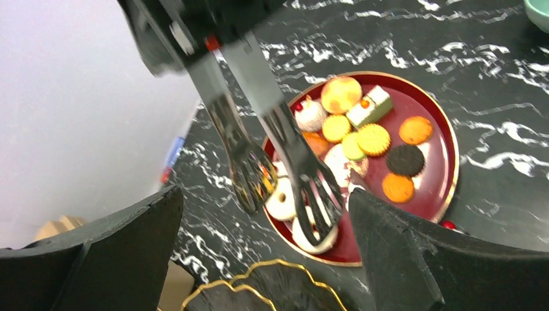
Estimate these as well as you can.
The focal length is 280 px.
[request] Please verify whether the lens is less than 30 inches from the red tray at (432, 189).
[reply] yes
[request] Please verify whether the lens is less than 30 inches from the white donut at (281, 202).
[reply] yes
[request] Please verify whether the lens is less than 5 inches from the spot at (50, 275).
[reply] yes
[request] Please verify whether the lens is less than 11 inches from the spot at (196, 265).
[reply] no
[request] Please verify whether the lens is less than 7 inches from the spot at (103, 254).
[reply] yes
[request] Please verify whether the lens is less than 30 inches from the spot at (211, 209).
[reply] yes
